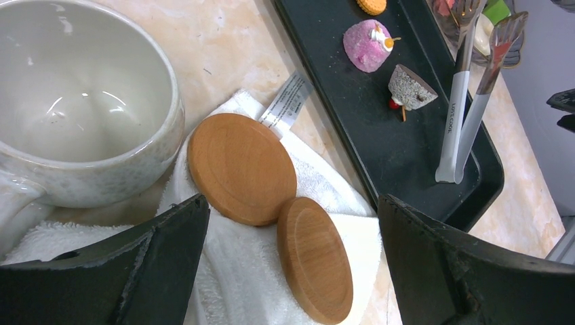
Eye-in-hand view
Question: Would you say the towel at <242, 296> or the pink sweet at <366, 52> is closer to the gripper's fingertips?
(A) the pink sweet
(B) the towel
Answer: (B)

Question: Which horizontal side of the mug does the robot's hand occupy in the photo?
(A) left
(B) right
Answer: (B)

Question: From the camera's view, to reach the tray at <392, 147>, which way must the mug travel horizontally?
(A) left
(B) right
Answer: (B)

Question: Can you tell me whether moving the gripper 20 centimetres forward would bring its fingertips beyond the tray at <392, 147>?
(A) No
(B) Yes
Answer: (B)

